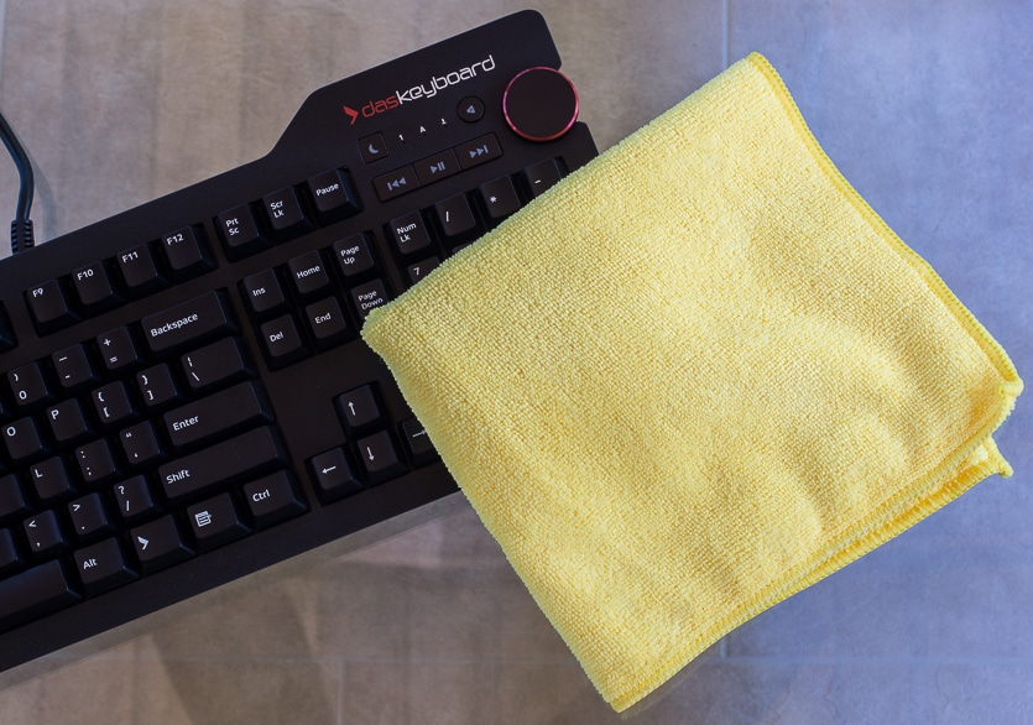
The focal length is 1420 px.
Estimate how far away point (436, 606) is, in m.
0.66
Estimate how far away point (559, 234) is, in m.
0.54
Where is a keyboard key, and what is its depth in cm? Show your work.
Location: (220, 464)
Edge pixels: (162, 485), (277, 443)
Span in pixels = √((277 − 162)² + (485 − 443)²) = 122 px
Real span ≈ 4.9 cm
Depth = focal length × real span / span in pixels = 1420 × 4.9 / 122 = 57.0 cm
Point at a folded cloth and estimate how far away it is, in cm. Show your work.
Location: (694, 381)
Edge pixels: (457, 475), (942, 282)
Span in pixels = √((942 − 457)² + (475 − 282)²) = 522 px
Real span ≈ 19.4 cm
Depth = focal length × real span / span in pixels = 1420 × 19.4 / 522 = 52.8 cm
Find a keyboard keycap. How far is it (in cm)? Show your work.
Location: (217, 415)
Edge pixels: (166, 432), (264, 400)
Span in pixels = √((264 − 166)² + (432 − 400)²) = 103 px
Real span ≈ 4.1 cm
Depth = focal length × real span / span in pixels = 1420 × 4.1 / 103 = 56.5 cm
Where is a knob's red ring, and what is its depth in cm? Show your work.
Location: (542, 137)
Edge pixels: (502, 105), (580, 108)
Span in pixels = √((580 − 502)² + (108 − 105)²) = 78 px
Real span ≈ 3.2 cm
Depth = focal length × real span / span in pixels = 1420 × 3.2 / 78 = 58.3 cm
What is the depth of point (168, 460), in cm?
57.6
